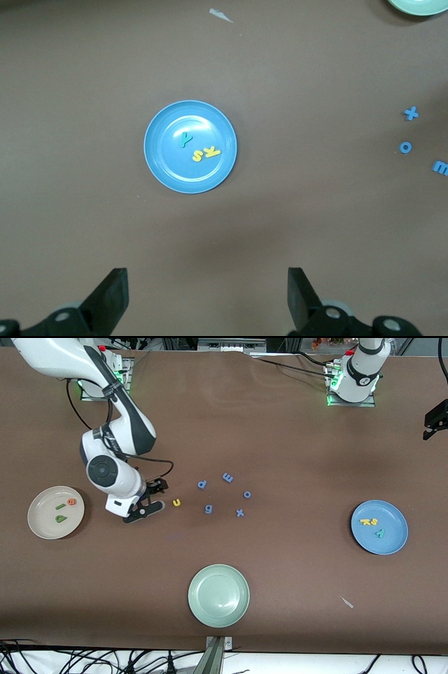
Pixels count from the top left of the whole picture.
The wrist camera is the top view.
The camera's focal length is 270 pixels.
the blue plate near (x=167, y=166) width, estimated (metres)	0.200
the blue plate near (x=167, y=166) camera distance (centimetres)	59.5
